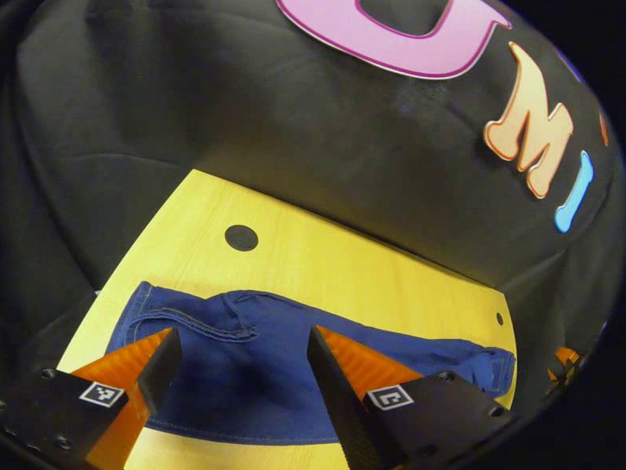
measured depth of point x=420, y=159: 14 in
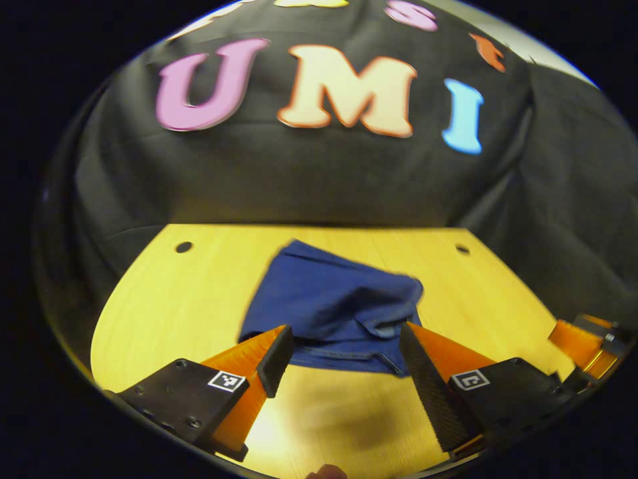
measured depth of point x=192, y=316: 13 in
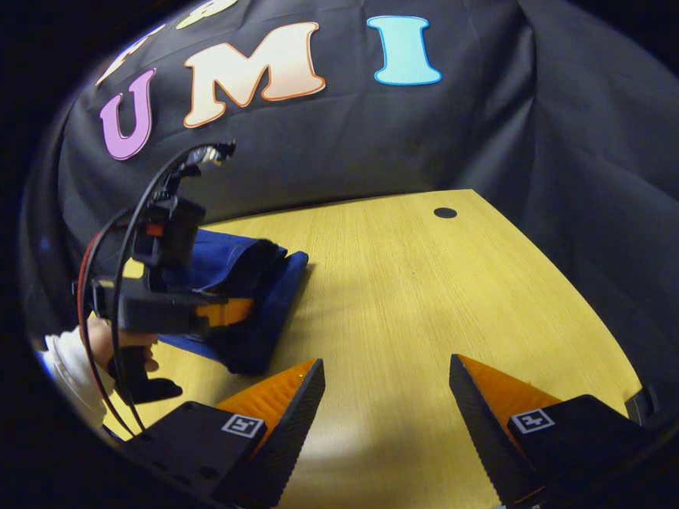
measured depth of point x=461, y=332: 10 in
